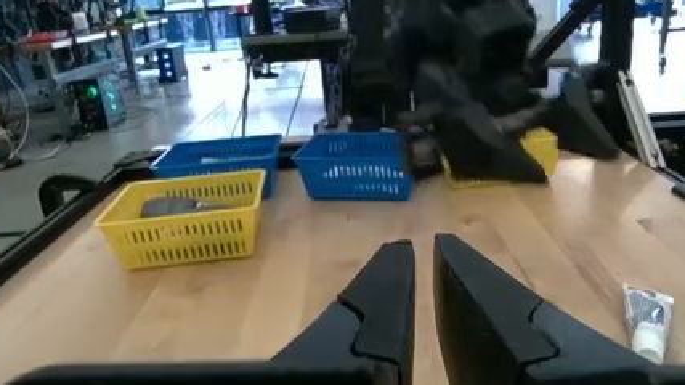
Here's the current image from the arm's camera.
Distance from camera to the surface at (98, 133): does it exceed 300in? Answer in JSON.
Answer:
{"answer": false}
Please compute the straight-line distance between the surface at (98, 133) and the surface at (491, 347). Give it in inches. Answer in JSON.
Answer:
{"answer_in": 160.3}
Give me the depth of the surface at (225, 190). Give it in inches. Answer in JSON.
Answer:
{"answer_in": 23.3}
